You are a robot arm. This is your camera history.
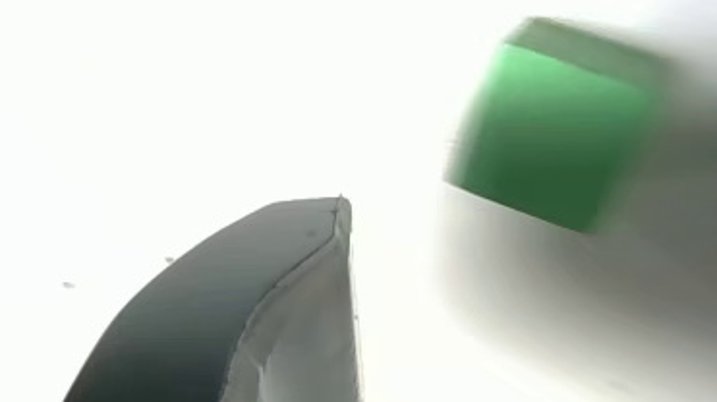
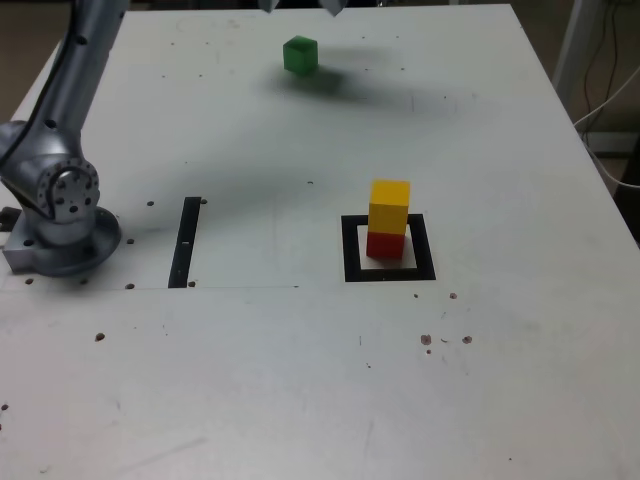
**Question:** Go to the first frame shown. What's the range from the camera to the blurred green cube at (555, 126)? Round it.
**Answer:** Roughly 7in from the viewpoint.

